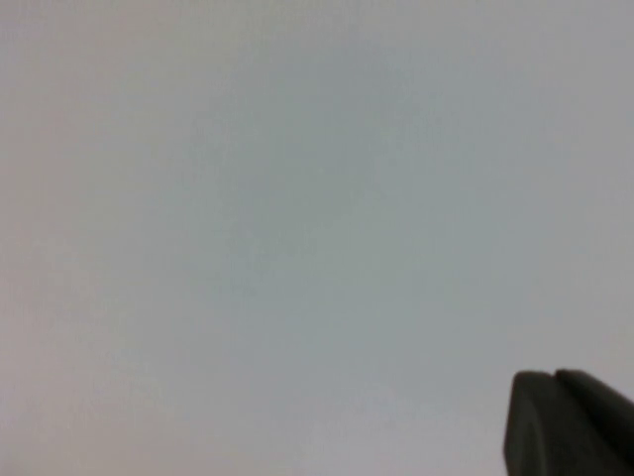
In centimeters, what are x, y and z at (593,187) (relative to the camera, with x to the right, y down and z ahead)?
(14.2, -2.9, 30.1)

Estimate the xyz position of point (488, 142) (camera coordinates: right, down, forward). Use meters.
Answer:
(0.091, -0.052, 0.305)

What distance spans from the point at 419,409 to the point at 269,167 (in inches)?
6.34

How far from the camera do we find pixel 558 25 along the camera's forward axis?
28.8 centimetres

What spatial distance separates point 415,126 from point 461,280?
85mm

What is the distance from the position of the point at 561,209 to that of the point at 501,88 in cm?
6.8

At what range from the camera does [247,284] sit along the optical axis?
34.5cm

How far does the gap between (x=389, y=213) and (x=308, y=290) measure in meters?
0.06

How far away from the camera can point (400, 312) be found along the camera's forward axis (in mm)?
331

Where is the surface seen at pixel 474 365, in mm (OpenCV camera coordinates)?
(91, 66, 331)

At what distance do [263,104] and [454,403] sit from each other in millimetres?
196

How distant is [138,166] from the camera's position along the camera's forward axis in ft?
1.12

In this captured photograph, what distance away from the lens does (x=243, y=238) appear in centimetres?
33.9

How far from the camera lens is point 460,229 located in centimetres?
31.6

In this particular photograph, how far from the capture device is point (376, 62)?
0.30 metres

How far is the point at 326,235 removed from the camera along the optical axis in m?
0.33

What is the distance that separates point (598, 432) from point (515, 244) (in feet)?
0.76

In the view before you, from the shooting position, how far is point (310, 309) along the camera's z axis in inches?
13.42
